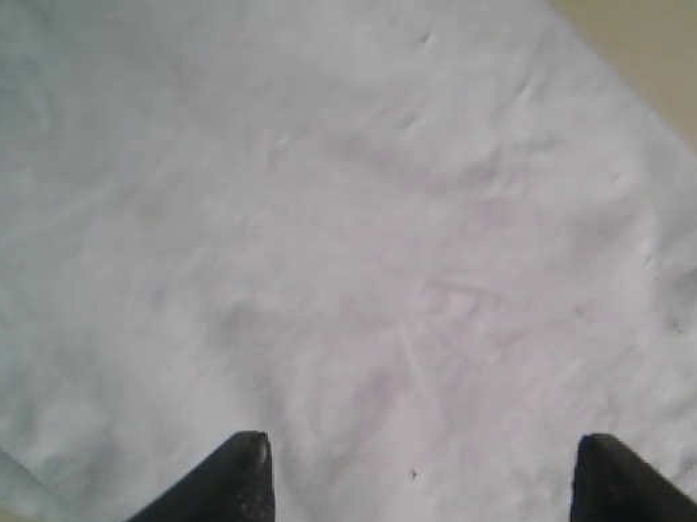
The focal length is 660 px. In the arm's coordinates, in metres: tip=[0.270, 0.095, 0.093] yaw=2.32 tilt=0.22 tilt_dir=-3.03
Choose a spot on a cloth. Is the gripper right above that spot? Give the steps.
Cloth: pixel (390, 236)
Spot straight below the gripper: (374, 332)
Offset right in the image ≈ 0.004 m
Offset up in the image ≈ 0.033 m
Image right, in the arm's axes = (cos(yaw), sin(yaw)) = (cos(2.32), sin(2.32)) = (-0.681, 0.732)
Image up, in the arm's axes = (-sin(yaw), cos(yaw)) = (-0.732, -0.681)
Move = offset right · image right + offset up · image up = 0.004 · (-0.681, 0.732) + 0.033 · (-0.732, -0.681) = (-0.027, -0.020) m
New position = tip + move = (0.270, 0.095) + (-0.027, -0.020) = (0.243, 0.075) m
Distance to move = √((-0.027)² + (-0.020)²) = 0.034 m
Lined up (within 0.02 m)? 0.034 ≥ 0.02, so no
